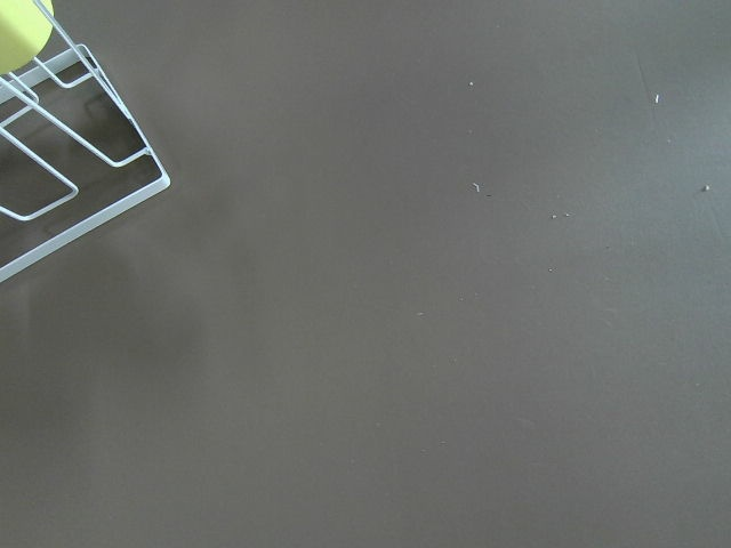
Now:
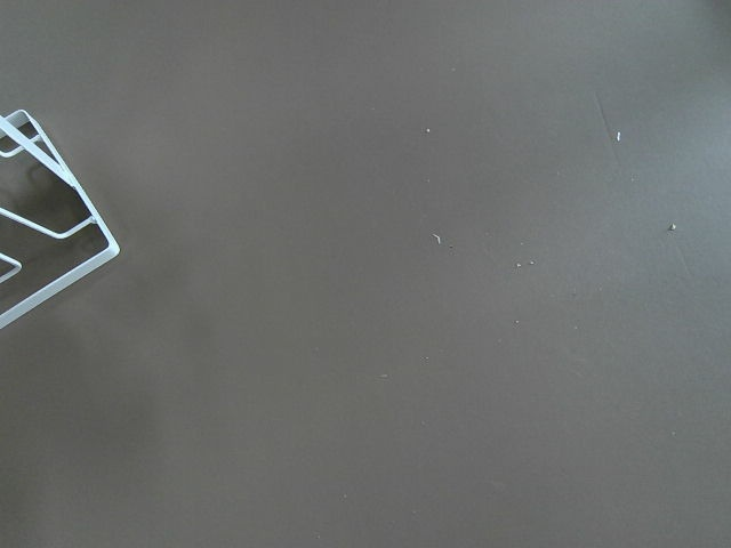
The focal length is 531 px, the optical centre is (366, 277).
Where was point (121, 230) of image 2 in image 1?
[172, 163]
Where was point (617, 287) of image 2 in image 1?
[649, 242]
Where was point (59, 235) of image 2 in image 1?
[115, 164]
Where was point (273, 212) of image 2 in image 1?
[319, 154]
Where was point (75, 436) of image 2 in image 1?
[124, 354]
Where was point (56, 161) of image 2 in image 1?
[114, 94]
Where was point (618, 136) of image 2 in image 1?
[657, 99]
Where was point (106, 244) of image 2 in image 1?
[159, 175]
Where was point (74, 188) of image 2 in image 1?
[130, 121]
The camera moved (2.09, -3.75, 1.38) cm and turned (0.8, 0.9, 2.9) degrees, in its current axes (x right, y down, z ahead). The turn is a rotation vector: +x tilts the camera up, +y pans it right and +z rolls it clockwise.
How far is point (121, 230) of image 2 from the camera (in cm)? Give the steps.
Same point in image 1: (172, 163)
Lens distortion: small
With the camera's turn undone = (172, 163) rotated by (-0.8, -0.9, -2.9) degrees = (158, 180)
Parallax in y = 180 - 230 = -50 px
Pixels from centre = 180 - 277 = -97 px
Depth = (focal length × move down - pixels from centre × move ahead) / parallax = (531 × (-3.75) - (-97) × 1.38) / (-50) = (-1991.25 - (-133.86)) / (-50) = -1857.39 / (-50) = 37.1 cm
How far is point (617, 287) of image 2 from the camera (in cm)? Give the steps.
Same point in image 1: (649, 242)
Lens distortion: small
With the camera's turn undone = (649, 242) rotated by (-0.8, -0.9, -2.9) degrees = (636, 236)
Parallax in y = 236 - 287 = -51 px
Pixels from centre = 236 - 277 = -41 px
Depth = (focal length × move down - pixels from centre × move ahead) / parallax = (531 × (-3.75) - (-41) × 1.38) / (-51) = (-1991.25 - (-56.58)) / (-51) = -1934.67 / (-51) = 37.9 cm
